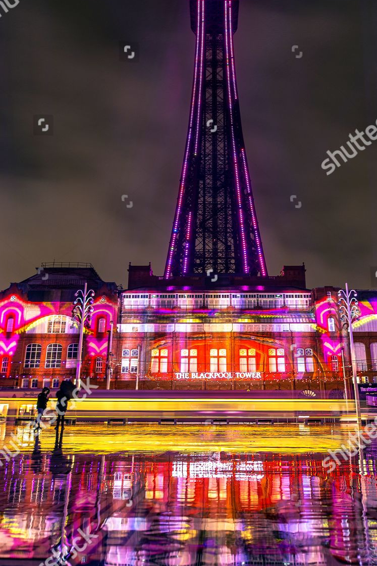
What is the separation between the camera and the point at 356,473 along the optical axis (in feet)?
25.3

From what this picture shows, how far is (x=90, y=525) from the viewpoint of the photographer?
15.0 ft

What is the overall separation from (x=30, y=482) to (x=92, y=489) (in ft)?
4.19

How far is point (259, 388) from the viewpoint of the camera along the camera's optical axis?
42087 millimetres

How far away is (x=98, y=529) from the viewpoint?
4436 mm

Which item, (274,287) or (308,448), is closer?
(308,448)

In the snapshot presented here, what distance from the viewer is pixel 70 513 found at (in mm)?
5071

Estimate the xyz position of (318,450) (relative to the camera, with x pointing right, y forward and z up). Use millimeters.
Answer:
(3374, 10941, -4348)

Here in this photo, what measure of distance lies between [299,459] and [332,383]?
33734 mm

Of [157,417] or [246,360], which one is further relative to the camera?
[246,360]

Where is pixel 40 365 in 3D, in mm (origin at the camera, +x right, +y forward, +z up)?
(-19344, 57219, -10895)

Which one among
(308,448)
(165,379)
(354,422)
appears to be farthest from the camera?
(165,379)

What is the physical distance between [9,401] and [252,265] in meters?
52.6

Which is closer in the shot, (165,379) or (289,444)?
(289,444)

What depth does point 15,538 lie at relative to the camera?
163 inches

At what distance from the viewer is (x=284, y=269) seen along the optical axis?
7235cm

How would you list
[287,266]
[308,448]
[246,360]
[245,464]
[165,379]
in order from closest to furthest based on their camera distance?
[245,464]
[308,448]
[165,379]
[246,360]
[287,266]

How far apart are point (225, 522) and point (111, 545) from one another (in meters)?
1.35

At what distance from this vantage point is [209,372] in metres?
47.9

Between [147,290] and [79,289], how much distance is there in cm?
1030

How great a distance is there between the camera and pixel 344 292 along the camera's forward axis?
48.8 metres

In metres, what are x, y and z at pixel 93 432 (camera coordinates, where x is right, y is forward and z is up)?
(-3.92, 18.02, -6.22)

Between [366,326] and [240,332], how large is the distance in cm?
1726
